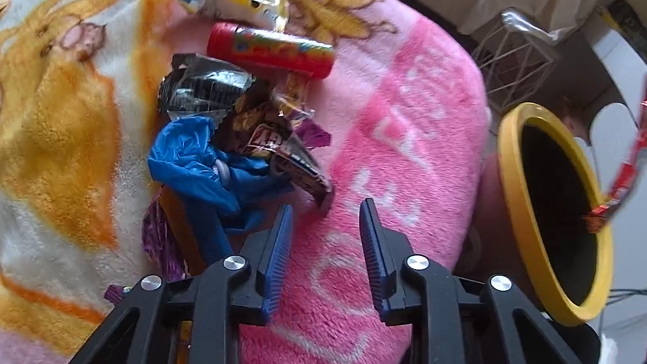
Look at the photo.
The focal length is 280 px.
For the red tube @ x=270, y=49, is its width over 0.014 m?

Yes

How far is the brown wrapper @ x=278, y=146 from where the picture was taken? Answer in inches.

Approx. 5.5 in

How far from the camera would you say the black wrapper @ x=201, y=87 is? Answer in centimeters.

Approx. 15.8 cm

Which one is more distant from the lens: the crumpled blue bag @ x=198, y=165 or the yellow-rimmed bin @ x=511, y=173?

The yellow-rimmed bin

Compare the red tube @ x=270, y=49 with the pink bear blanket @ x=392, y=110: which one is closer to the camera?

The red tube

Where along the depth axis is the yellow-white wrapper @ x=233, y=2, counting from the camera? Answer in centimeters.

Approx. 20.6 cm

